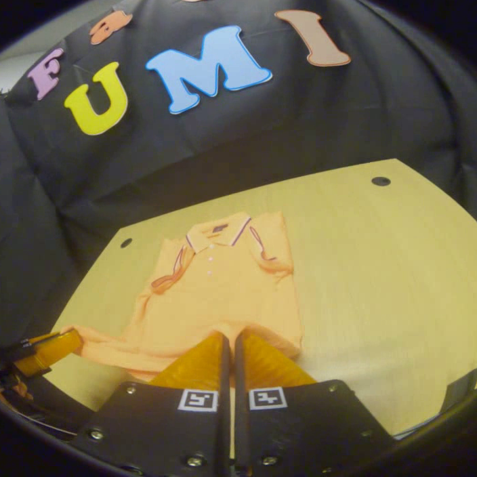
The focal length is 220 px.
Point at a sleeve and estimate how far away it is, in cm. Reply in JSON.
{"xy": [266, 228], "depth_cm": 45.2}
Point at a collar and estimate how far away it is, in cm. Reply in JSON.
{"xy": [218, 232], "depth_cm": 52.1}
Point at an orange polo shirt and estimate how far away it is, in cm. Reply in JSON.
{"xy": [221, 286], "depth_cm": 38.0}
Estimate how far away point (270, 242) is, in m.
0.42
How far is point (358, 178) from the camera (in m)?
0.51
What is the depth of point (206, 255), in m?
0.47
